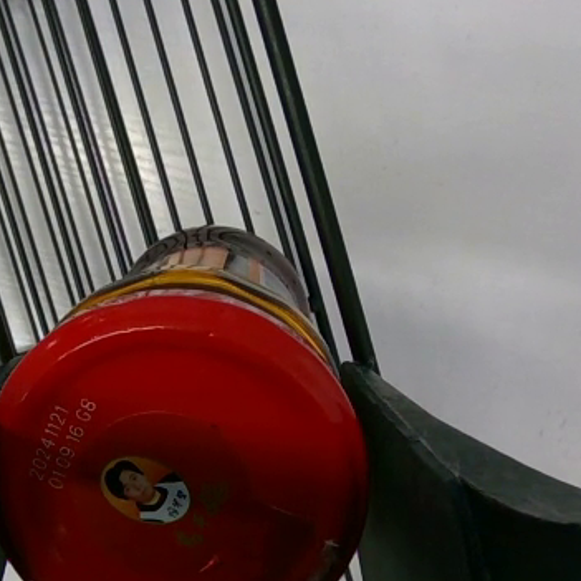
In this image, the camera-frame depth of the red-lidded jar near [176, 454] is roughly 4.3 inches.
